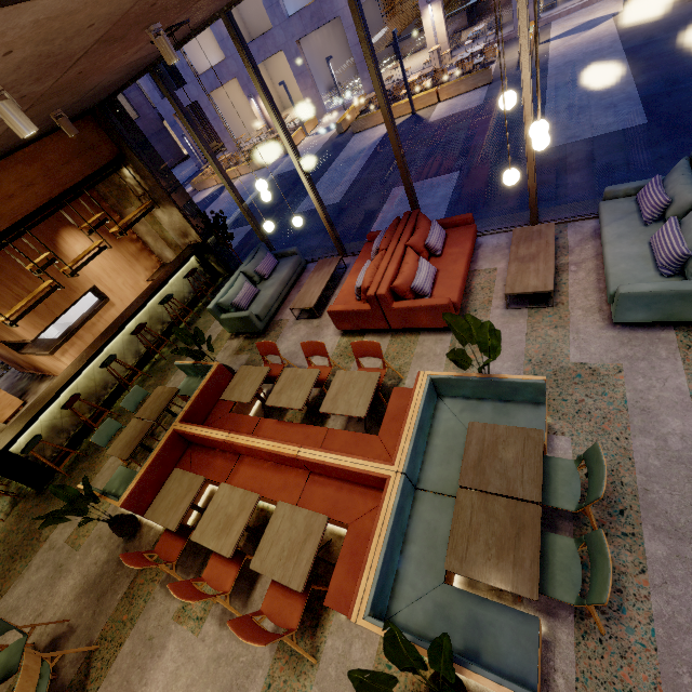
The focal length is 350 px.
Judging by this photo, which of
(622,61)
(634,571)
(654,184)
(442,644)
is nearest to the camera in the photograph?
(442,644)

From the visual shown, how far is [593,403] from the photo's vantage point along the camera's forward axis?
3773 mm

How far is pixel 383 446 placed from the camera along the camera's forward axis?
13.0ft

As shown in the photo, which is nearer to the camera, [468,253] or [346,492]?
[346,492]

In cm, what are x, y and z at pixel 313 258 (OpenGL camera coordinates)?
(-83, 219, -869)

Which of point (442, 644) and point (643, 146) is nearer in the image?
point (442, 644)

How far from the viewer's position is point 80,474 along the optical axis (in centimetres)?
674

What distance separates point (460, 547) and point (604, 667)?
1273mm

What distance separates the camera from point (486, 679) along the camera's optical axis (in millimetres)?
2178

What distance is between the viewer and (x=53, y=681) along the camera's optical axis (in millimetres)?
4168

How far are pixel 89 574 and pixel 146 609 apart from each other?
4.74 feet

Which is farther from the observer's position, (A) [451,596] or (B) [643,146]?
(B) [643,146]

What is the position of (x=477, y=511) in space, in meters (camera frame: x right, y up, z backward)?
(1.08, -1.36, -2.84)

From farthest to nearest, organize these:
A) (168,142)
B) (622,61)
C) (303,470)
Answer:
(168,142) → (622,61) → (303,470)

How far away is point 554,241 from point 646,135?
15.4 ft

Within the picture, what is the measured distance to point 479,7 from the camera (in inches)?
858

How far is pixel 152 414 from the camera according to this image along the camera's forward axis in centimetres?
569

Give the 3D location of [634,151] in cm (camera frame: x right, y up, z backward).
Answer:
(586, 395, -704)

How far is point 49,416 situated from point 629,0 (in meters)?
22.6

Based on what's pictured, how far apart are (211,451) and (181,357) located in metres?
3.91

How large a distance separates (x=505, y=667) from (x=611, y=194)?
591 cm

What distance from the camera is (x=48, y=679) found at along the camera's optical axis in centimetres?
374

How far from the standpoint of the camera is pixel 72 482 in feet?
21.8
